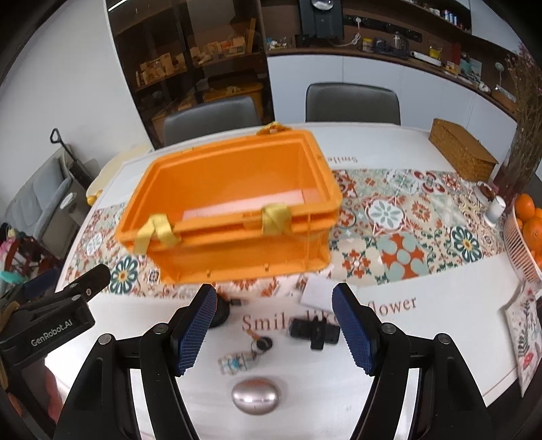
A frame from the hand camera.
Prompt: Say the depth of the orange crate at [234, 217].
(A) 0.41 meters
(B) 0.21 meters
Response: (B)

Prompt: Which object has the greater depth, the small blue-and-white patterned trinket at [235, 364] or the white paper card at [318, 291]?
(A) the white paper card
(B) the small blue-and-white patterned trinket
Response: (A)

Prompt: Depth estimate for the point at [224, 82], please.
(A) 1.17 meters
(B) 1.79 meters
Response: (A)

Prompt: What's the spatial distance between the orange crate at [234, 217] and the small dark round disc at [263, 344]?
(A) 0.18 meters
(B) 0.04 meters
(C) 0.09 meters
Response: (A)

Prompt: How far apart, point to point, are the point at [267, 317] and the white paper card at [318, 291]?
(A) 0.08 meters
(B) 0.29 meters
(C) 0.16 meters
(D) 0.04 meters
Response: (A)

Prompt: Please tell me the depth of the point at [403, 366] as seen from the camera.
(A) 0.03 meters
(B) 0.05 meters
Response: (B)

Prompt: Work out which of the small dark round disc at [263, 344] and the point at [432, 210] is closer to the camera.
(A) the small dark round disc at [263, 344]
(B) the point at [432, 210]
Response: (A)

